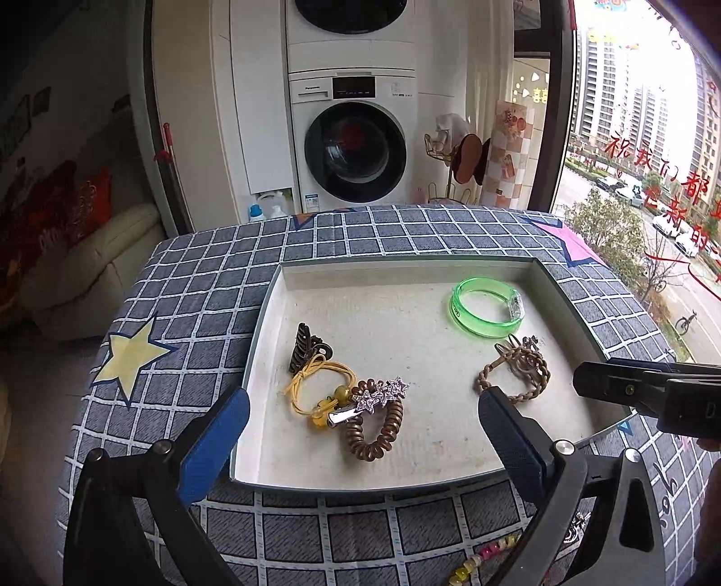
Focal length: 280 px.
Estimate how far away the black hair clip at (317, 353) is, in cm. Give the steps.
True size ≈ 3.0 cm
Opposite edges: (294, 348), (331, 356)
Apparent size = √((331 - 294)² + (356 - 348)²) = 38 px
Distance from the camera = focal length · true size / apparent size = 280 · 3.0 / 38 = 22.1 cm
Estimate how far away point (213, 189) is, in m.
0.918
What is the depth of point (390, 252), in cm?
34.6
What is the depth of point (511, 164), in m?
0.853
